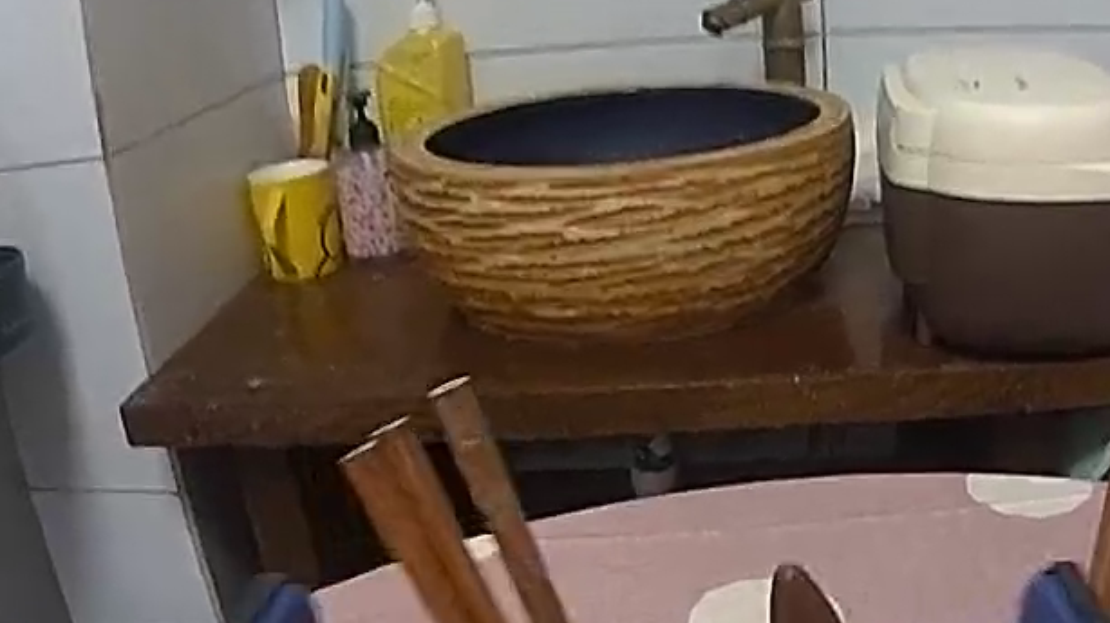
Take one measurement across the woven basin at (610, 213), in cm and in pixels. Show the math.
Physical size ≈ 34.6 cm
Edge pixels: (404, 223), (847, 206)
Apparent size = √((847 − 404)² + (223 − 206)²) = 443 px
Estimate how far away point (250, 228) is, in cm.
105.8
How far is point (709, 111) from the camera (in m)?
1.052
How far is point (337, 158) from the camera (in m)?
1.071
